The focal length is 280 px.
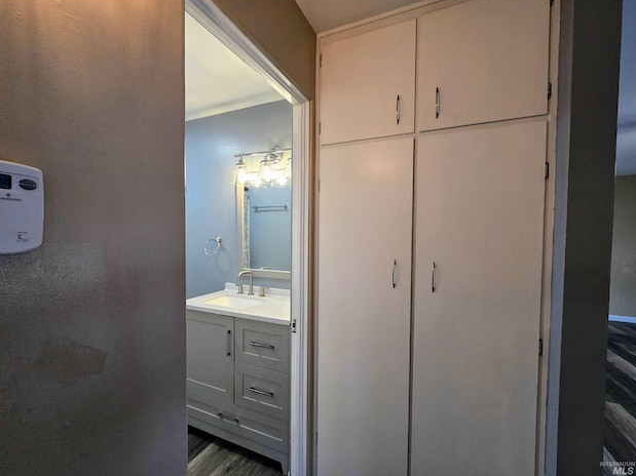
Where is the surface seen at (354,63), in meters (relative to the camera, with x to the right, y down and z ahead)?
(0.19, -0.88, 1.42)

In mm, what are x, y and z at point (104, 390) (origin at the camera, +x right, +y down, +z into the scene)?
(-424, 303, 564)

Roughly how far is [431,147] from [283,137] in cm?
127

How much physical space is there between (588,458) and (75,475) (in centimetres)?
152

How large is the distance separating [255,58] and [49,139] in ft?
2.68

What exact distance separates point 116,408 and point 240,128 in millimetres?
2199

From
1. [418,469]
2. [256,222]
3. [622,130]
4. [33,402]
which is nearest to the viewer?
[33,402]

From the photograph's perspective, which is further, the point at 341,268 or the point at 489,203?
the point at 341,268

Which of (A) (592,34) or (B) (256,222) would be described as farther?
(B) (256,222)

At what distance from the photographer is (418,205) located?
1295mm

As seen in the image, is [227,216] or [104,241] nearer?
[104,241]

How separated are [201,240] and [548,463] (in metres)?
2.57

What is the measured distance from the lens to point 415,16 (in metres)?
1.29

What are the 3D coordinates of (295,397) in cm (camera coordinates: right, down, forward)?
(-12, 87, 154)

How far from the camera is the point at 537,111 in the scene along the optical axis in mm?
1101

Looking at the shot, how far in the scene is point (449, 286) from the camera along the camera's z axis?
1.24 m

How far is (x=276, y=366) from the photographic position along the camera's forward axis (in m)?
1.71

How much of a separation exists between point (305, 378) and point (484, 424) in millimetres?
842

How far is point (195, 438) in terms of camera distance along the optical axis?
2006 mm

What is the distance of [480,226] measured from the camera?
1189 mm

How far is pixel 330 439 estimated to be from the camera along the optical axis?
1.49 meters

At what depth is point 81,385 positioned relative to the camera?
529mm

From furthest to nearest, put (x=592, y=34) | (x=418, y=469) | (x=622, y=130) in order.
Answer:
(x=622, y=130) > (x=418, y=469) > (x=592, y=34)
